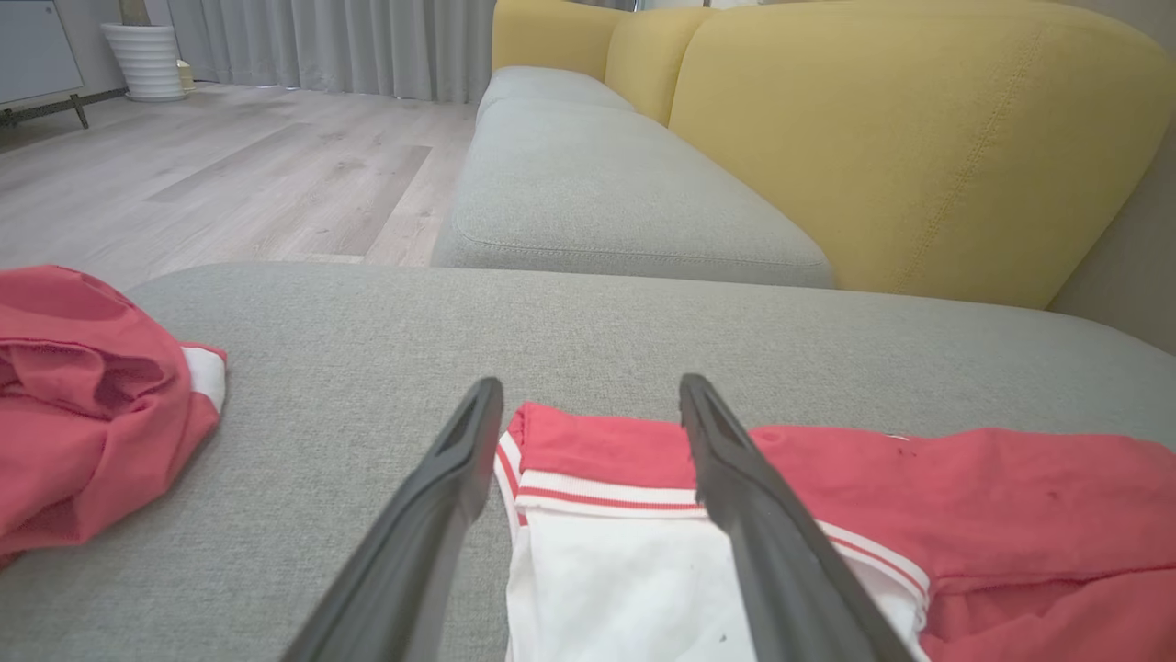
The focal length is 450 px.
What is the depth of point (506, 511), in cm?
19.4
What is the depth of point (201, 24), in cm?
279.7
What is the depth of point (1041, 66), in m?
0.46
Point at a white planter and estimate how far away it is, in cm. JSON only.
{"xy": [146, 59], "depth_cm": 225.8}
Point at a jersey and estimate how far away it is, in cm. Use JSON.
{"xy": [1010, 496], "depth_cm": 20.5}
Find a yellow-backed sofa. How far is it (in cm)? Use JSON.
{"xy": [919, 138], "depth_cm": 56.3}
